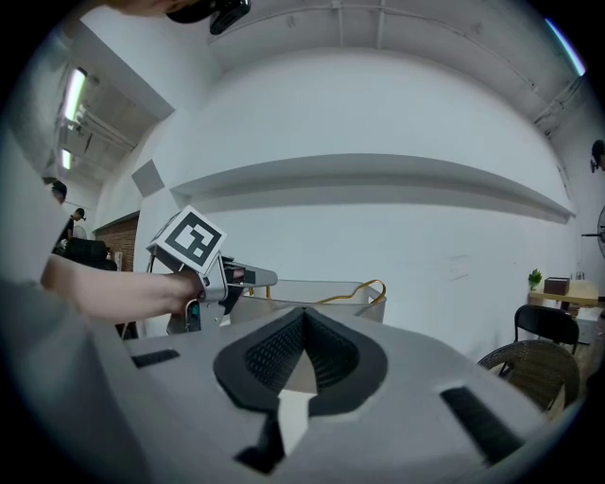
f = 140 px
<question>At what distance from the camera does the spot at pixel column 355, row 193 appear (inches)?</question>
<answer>That's 25.2 inches.</answer>
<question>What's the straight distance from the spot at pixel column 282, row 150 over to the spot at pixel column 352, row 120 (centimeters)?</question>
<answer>Just about 35.7 centimeters.</answer>
